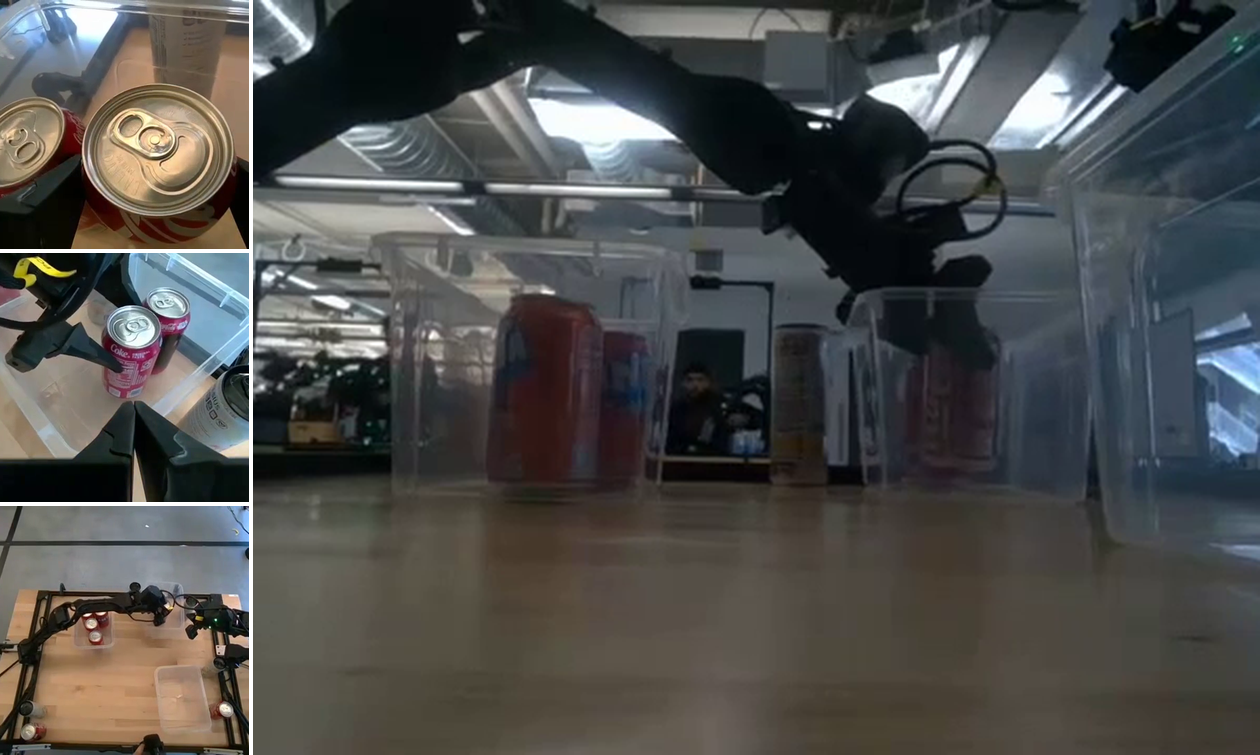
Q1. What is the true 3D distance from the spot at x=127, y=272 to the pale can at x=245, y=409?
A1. 17.4 centimeters

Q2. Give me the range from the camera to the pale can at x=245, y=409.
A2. 18.0 centimeters

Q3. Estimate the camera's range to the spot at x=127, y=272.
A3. 23.7 centimeters

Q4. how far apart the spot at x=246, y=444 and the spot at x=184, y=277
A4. 25.0 centimeters

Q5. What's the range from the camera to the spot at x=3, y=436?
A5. 30.5 centimeters

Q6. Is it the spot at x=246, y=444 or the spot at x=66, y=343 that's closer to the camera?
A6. the spot at x=66, y=343

